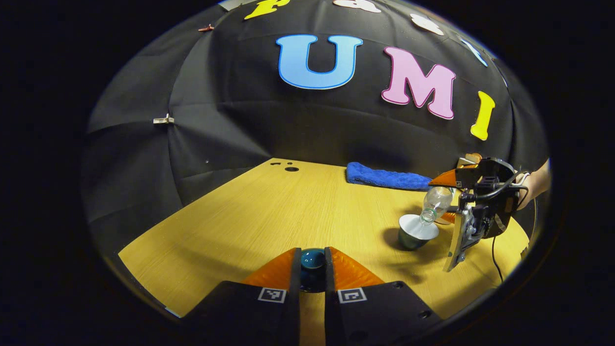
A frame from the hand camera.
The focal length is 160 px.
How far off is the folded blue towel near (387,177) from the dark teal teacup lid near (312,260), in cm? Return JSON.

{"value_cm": 53.5}

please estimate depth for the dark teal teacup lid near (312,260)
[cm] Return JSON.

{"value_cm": 11.3}

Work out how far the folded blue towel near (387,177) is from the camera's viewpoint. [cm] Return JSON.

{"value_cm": 54.8}

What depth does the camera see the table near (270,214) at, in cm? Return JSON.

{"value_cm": 30.9}

